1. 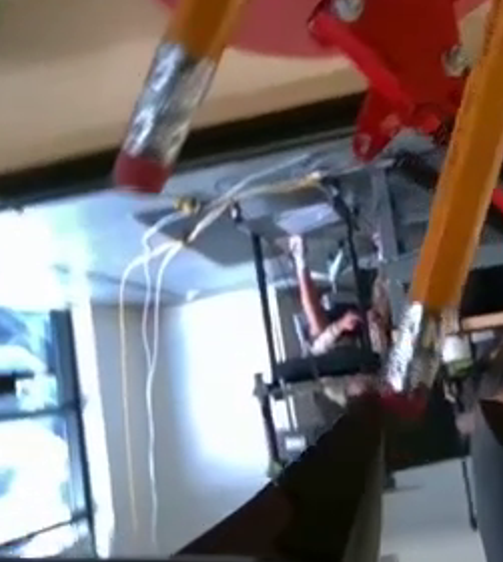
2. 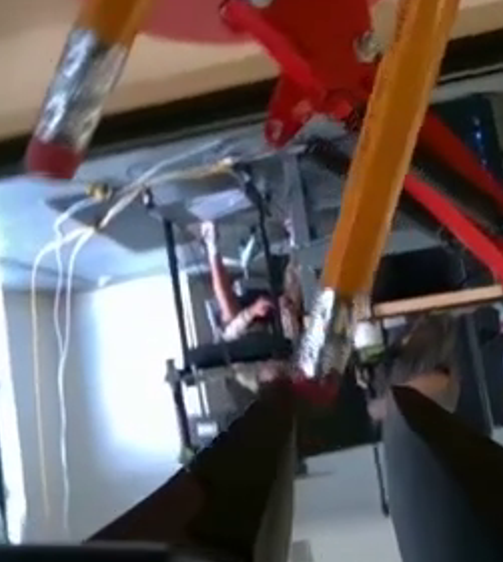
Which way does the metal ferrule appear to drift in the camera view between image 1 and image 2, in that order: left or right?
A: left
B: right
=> A
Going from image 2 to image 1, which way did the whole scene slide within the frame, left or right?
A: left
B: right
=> B
